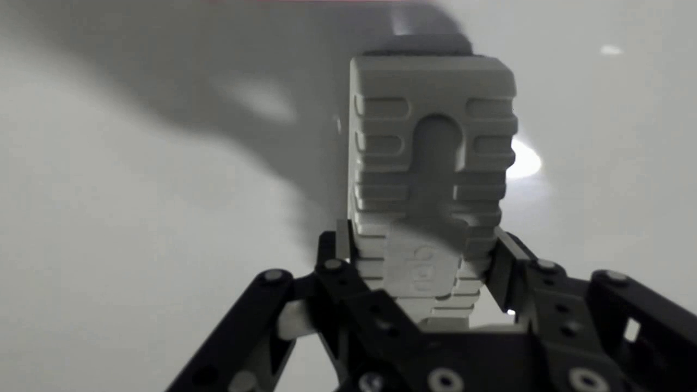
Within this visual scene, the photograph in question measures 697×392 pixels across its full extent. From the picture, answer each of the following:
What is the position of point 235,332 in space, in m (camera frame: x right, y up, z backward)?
(-0.028, -0.033, -0.097)

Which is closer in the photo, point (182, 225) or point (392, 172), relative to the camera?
point (392, 172)

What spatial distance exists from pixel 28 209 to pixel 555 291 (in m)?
0.224

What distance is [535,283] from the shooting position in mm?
117

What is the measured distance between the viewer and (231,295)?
0.789ft

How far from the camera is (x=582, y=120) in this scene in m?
0.188

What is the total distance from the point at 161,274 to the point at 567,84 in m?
0.226

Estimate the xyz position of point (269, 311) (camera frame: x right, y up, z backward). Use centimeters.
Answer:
(-2.1, -3.0, -10.5)

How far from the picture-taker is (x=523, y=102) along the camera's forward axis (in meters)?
0.180

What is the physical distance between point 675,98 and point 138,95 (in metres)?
0.238

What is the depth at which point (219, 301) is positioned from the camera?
0.795 feet

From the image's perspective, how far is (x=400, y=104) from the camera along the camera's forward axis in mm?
131

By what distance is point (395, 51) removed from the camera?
162 mm

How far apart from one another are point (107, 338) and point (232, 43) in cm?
20.8

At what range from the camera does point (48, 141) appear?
169 mm

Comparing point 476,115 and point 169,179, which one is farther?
point 169,179

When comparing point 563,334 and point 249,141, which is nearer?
point 563,334

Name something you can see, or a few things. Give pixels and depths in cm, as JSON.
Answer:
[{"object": "grey eraser", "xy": [436, 142], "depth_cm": 13.7}]
